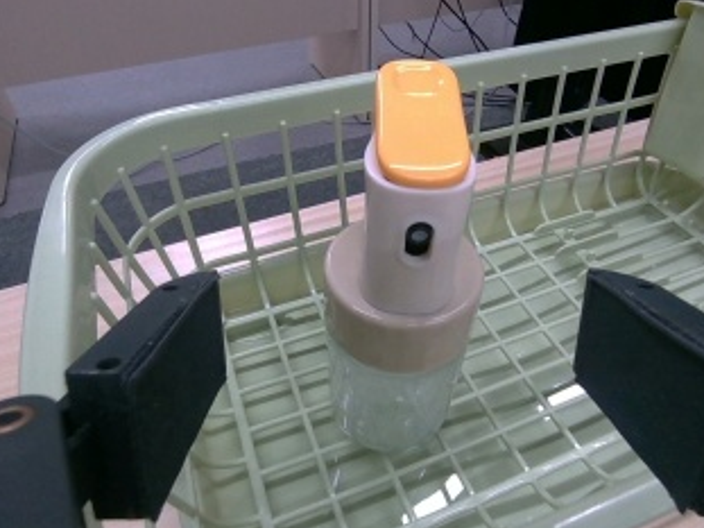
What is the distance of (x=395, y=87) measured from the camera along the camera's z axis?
5.88 inches

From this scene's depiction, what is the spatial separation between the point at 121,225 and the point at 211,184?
0.284 metres

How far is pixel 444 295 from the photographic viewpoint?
0.536 ft

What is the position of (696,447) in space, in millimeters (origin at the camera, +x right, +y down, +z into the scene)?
(50, 27, 70)

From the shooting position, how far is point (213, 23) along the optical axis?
1397 millimetres

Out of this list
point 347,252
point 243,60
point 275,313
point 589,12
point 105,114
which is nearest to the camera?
point 347,252

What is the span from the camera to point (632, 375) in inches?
3.33

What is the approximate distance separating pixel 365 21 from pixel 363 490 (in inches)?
62.31

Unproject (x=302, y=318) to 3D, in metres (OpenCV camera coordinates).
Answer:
(-0.030, 0.033, 0.301)

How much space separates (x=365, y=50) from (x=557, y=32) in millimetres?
598

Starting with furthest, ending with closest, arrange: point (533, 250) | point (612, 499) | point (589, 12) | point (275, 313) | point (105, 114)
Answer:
point (105, 114) > point (589, 12) > point (533, 250) > point (275, 313) > point (612, 499)

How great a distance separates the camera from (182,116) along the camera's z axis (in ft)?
0.778

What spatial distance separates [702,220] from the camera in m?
0.347

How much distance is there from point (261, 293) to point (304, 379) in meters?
0.062

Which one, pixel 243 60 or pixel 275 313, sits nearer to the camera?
pixel 275 313

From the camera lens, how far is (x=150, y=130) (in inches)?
9.16

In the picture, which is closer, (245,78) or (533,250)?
(533,250)

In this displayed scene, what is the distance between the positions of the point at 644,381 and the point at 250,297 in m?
0.252

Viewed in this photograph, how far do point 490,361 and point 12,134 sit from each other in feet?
6.271

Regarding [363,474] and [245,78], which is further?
[245,78]

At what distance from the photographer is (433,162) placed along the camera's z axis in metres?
0.130

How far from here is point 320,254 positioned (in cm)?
31.5

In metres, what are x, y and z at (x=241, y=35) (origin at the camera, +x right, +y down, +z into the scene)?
(-0.326, -0.672, 1.444)
